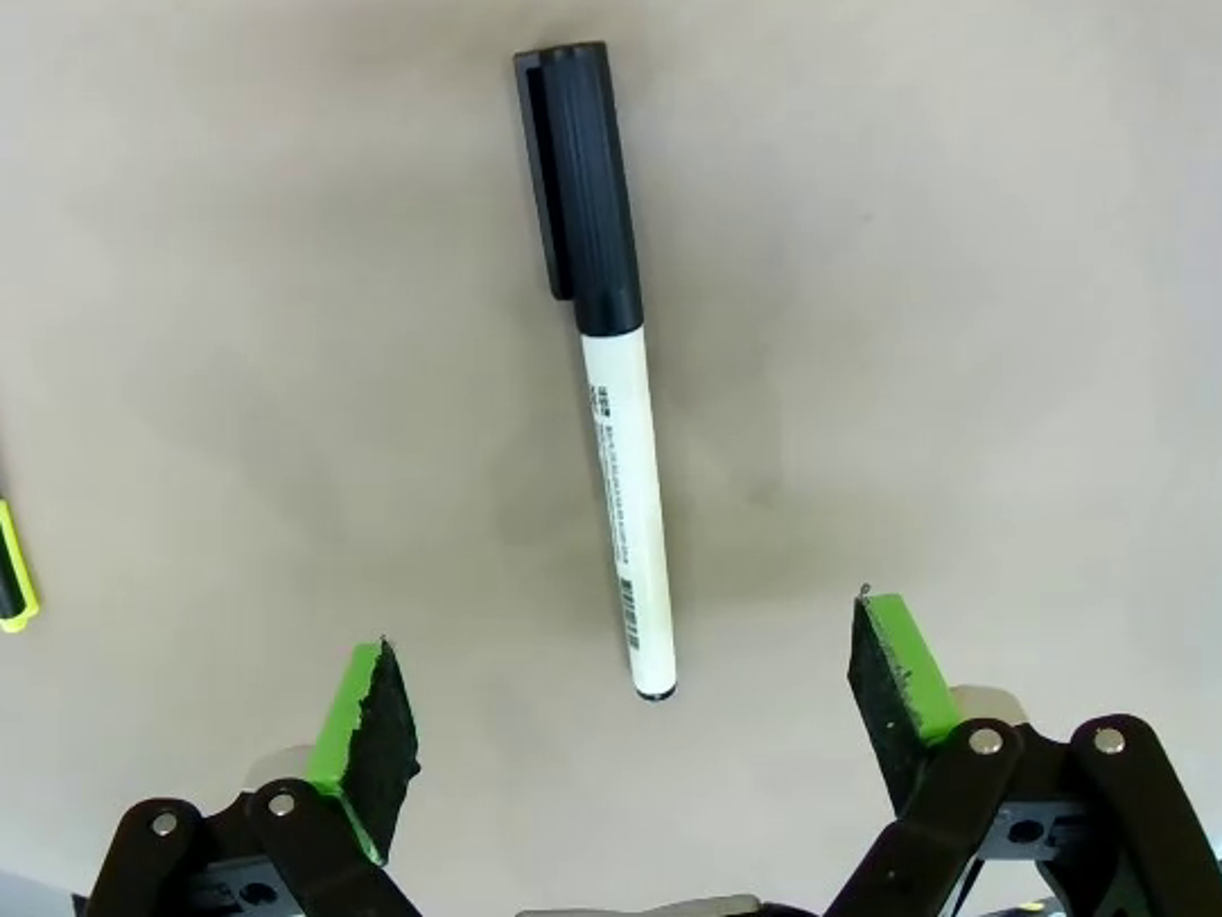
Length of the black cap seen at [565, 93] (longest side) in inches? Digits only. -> 2.0
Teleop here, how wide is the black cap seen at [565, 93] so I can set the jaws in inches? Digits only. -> 0.6
